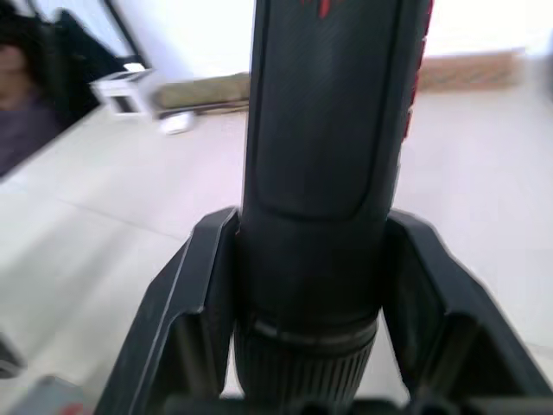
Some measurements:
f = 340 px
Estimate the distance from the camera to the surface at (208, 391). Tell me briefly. The depth is 0.064 m.
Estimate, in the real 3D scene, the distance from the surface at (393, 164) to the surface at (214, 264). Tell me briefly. Best guess: 0.040 m.
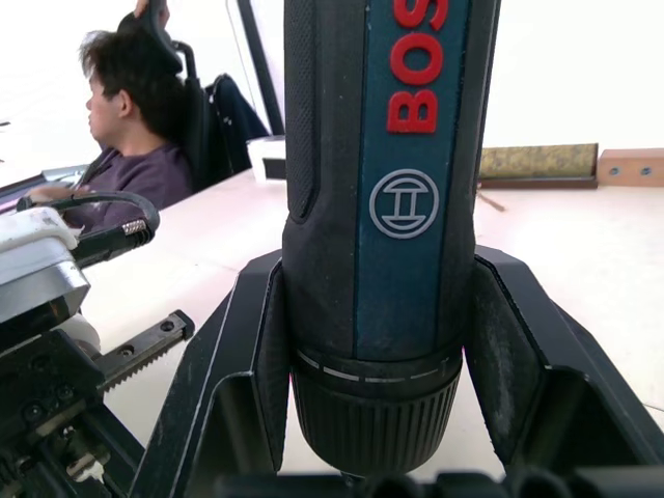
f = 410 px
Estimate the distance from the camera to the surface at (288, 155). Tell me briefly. The depth is 0.071 m.
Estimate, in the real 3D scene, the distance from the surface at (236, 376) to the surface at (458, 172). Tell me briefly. Best guess: 0.046 m.
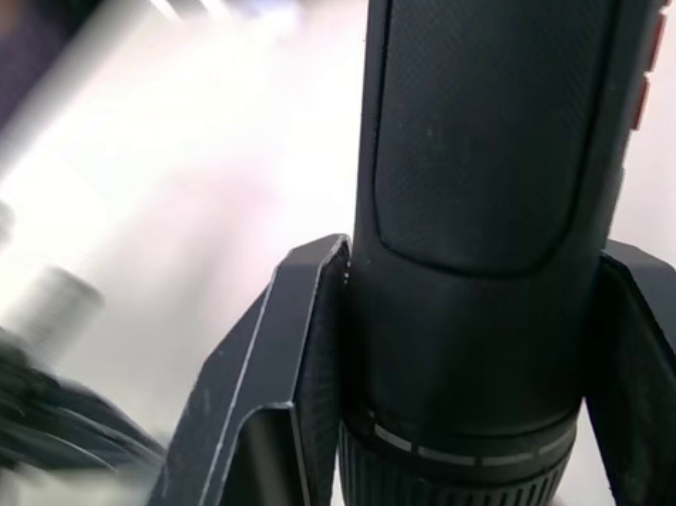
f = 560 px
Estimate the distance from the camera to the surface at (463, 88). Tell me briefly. The depth is 0.059 m.
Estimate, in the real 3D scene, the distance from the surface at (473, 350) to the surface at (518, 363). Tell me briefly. Best guess: 0.006 m.
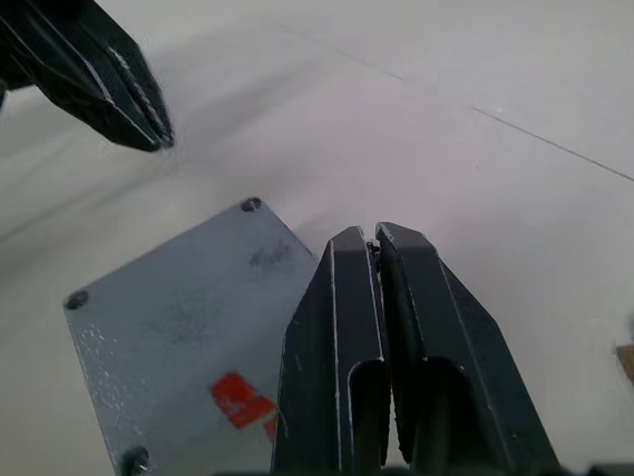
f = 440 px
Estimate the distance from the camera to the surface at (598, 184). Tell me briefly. The depth is 0.231 m.
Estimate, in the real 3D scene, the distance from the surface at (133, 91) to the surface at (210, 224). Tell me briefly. Best guess: 0.048 m.
